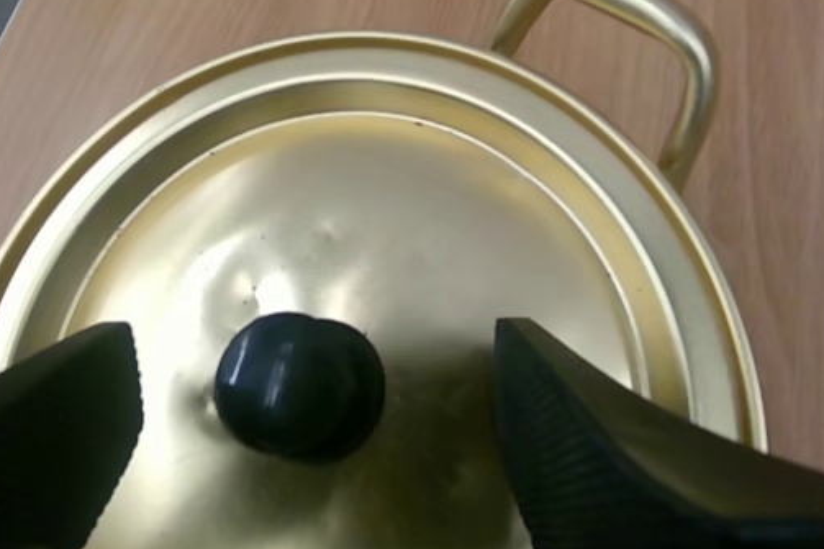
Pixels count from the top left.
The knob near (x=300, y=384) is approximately 0.032 m in width.
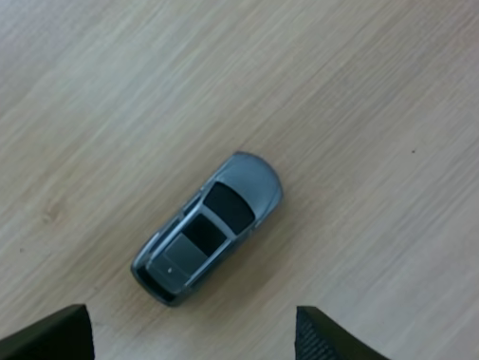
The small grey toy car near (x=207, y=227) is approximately 0.024 m in width.
